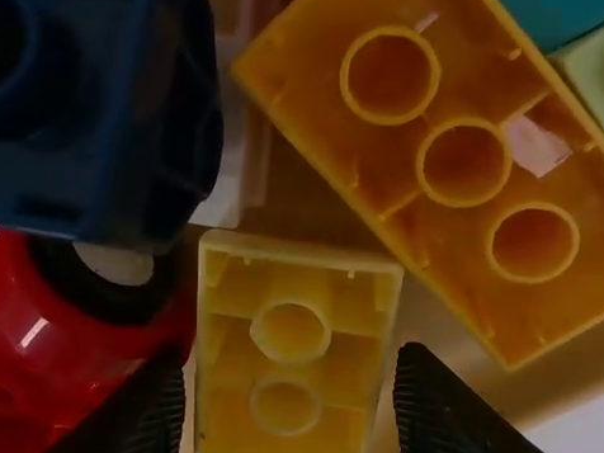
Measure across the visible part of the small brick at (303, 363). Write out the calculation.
True span ≈ 3.3 cm
Opposite edges: (196, 346), (380, 375)
Span in the image = √((380 − 196)² + (375 − 346)²) = 186 px
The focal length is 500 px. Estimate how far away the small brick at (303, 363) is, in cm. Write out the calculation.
Distance = focal length × true span / span in the image = 500 × 3.3 / 186 = 8.9 cm
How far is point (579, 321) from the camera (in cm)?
7.6
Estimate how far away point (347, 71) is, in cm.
6.7
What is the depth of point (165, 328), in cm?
9.0
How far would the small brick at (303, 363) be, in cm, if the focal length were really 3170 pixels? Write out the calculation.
Distance = focal length × true span / span in the image = 3170 × 3.3 / 186 = 56.2 cm
